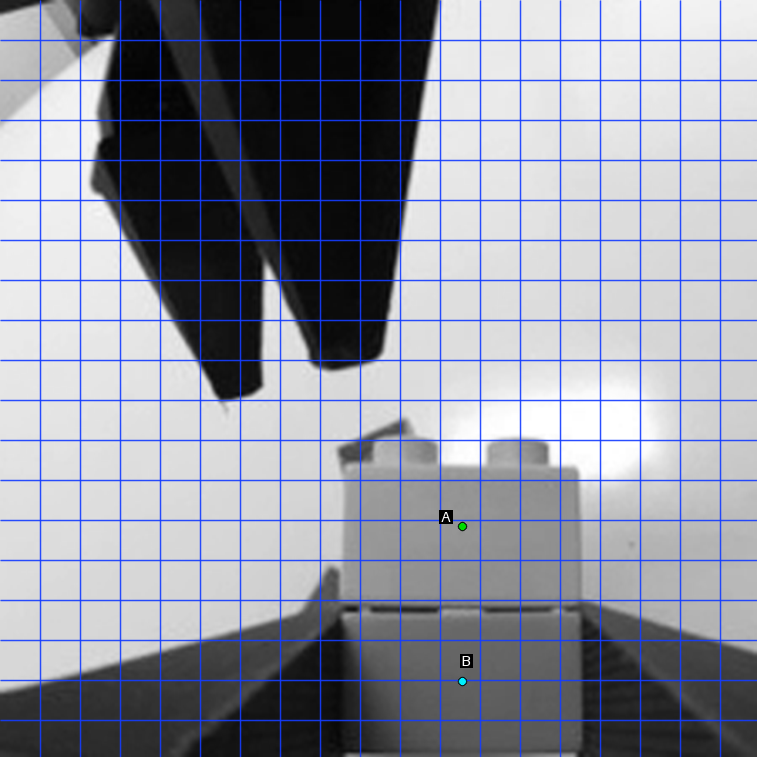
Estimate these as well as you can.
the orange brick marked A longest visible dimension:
3 centimeters.
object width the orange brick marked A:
2 centimeters.
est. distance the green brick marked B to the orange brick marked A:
2 centimeters.
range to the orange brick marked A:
10 centimeters.
